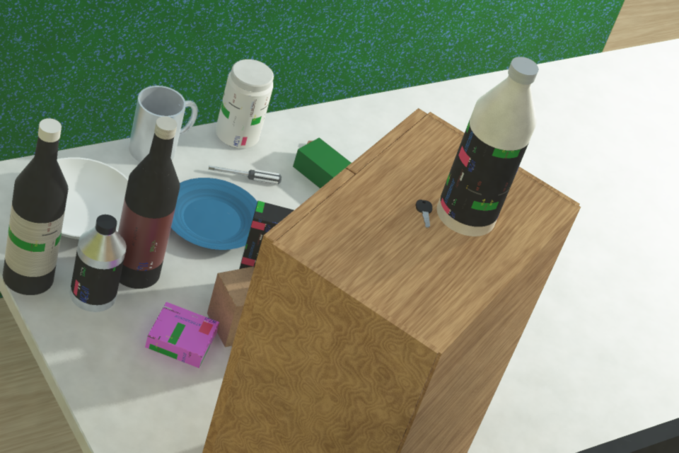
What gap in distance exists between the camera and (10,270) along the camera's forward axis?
2.338 m

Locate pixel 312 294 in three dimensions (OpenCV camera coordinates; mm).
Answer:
(-29, 73, 1713)

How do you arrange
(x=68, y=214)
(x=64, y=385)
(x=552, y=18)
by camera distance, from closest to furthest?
(x=64, y=385)
(x=68, y=214)
(x=552, y=18)

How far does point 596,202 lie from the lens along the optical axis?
2831 mm

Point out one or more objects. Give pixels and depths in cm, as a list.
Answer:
- bottle (490, 153): 171.3 cm

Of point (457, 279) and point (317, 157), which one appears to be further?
point (317, 157)

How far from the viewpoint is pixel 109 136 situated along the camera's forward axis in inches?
124.42

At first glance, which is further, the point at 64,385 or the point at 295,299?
the point at 64,385

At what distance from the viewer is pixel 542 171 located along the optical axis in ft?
9.374

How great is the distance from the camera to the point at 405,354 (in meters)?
1.679

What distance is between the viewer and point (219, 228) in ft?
8.367

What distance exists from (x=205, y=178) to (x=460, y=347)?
3.202ft

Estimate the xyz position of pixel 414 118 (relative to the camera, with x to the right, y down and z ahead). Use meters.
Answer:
(0.090, -0.130, 1.925)

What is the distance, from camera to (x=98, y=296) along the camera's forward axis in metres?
2.344

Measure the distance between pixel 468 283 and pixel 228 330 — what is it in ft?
2.268

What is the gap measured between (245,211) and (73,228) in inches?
11.19

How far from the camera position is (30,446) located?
10.129ft

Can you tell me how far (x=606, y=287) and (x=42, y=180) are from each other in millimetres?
987
